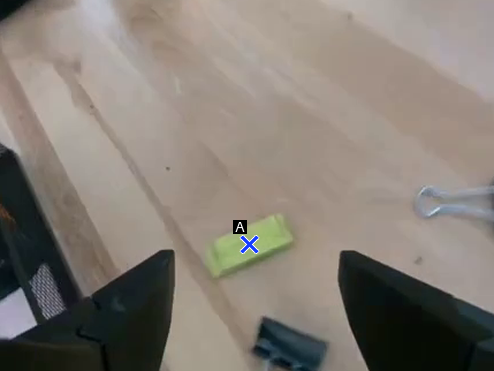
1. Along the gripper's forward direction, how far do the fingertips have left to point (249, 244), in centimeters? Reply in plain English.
Approx. 9 centimeters.
